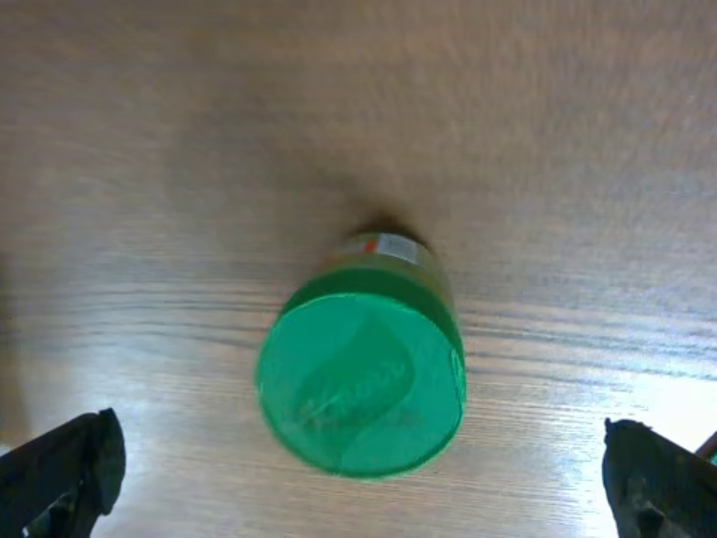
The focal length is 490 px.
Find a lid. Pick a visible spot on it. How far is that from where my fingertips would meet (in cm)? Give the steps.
Where the fingertips would meet: pixel (350, 445), depth ≈ 9.5 cm
Lid: pixel (357, 378), depth ≈ 14.7 cm
Ahead = object depth - fingertip depth = 14.7 - 9.5 = 5.2 cm
Right of the fingertips ≈ 0.2 cm
Down from the fingertips ≈ -0.1 cm
Total distance = √(ahead² + right² + down²) = √(5.2² + 0.2² + (-0.1)²) = 5.2 cm
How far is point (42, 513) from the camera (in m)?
0.08
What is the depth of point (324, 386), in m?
0.15
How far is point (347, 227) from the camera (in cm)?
22.1
